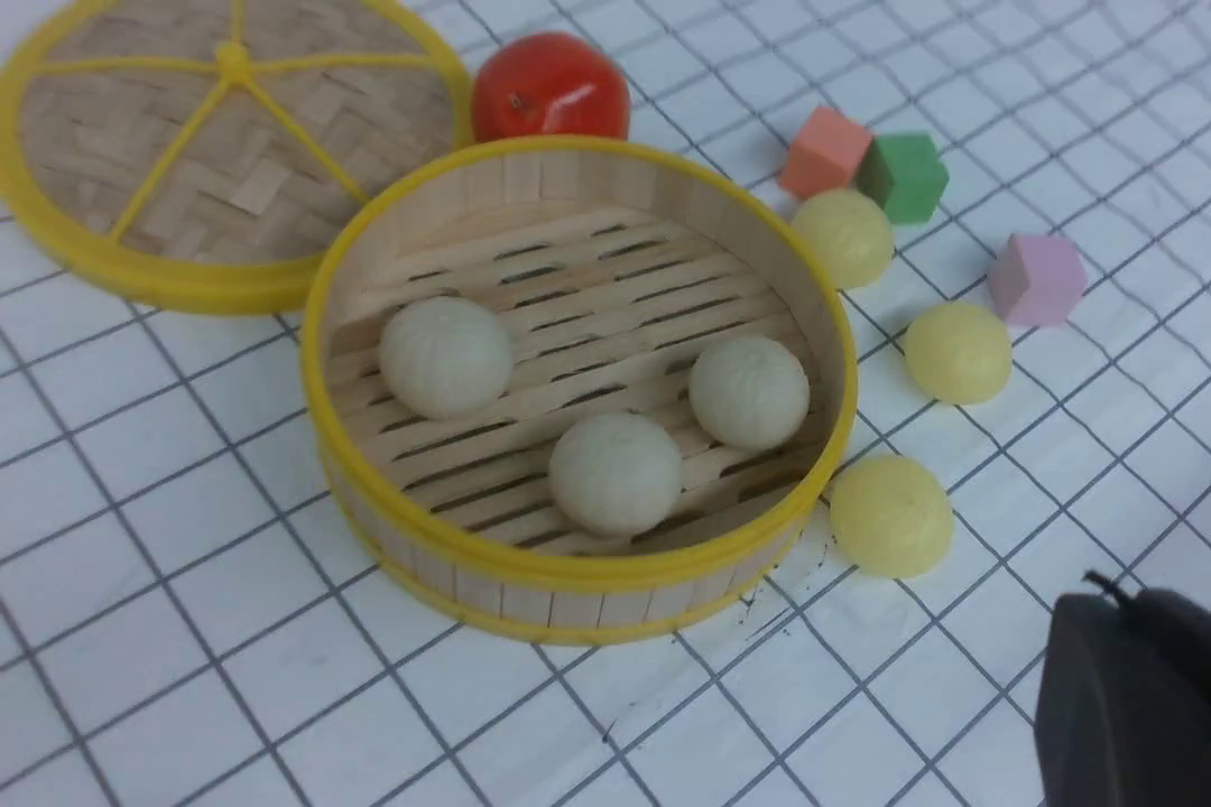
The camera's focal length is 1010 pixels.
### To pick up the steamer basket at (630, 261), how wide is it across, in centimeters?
Approximately 20.9 centimeters

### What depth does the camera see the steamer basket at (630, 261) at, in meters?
Approximately 0.467 meters

